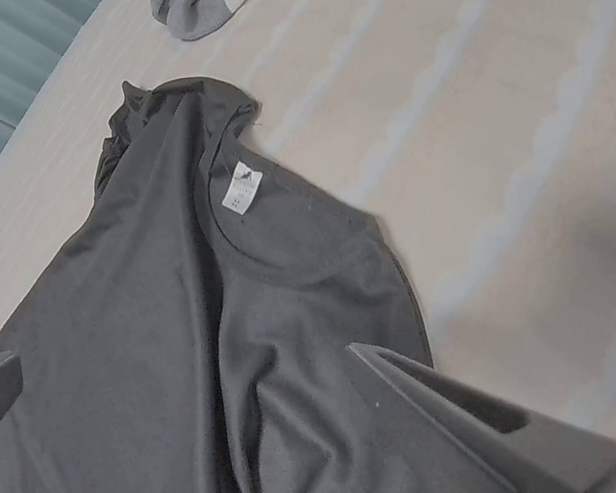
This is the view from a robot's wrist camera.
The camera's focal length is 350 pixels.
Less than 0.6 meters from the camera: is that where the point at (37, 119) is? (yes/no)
no
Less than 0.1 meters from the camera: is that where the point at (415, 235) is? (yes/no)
no
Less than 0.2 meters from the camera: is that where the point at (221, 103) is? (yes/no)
no
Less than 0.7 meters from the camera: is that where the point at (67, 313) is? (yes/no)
yes
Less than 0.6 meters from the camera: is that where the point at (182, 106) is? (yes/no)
yes
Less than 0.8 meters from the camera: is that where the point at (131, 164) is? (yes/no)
yes
